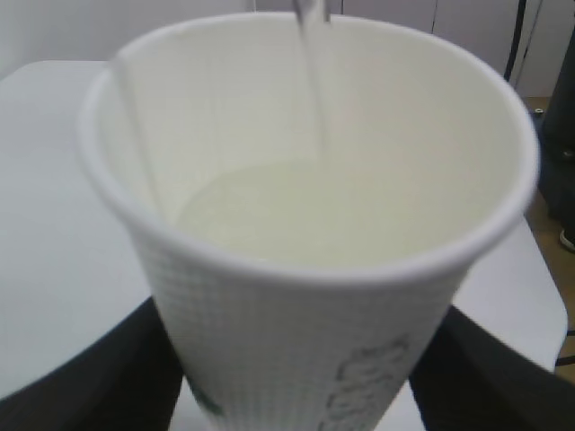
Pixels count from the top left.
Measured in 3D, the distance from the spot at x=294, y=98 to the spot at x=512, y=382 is 85 mm.
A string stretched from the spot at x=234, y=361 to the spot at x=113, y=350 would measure 27 mm.
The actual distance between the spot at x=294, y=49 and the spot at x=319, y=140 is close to 27 mm.
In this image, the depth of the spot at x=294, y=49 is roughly 117 mm.
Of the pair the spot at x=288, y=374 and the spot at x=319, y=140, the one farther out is the spot at x=319, y=140.
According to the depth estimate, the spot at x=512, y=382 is 73 mm from the camera.
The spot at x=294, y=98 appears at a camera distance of 123 mm.
